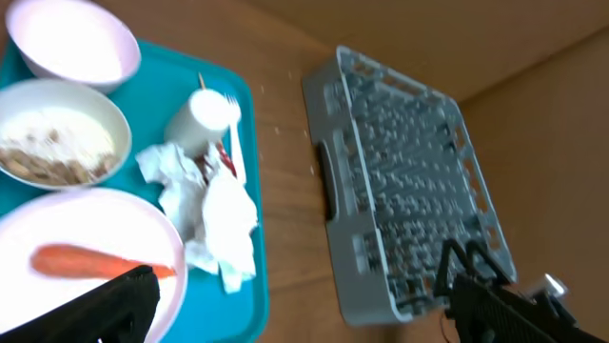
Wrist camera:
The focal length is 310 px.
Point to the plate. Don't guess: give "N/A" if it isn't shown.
x=95, y=224

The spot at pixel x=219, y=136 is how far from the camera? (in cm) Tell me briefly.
Looks like 39.4 cm.

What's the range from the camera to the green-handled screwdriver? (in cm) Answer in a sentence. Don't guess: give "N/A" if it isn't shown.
N/A

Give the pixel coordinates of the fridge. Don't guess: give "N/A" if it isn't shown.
N/A

